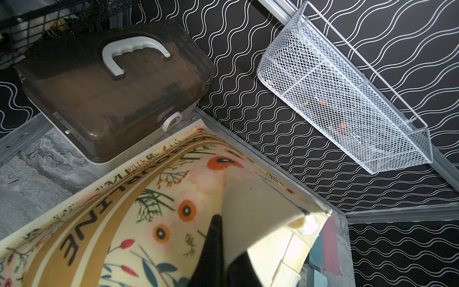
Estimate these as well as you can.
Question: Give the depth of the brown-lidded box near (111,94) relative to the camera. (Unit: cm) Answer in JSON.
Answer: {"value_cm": 26.6}

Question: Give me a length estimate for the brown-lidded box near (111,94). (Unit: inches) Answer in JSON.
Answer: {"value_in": 13.0}

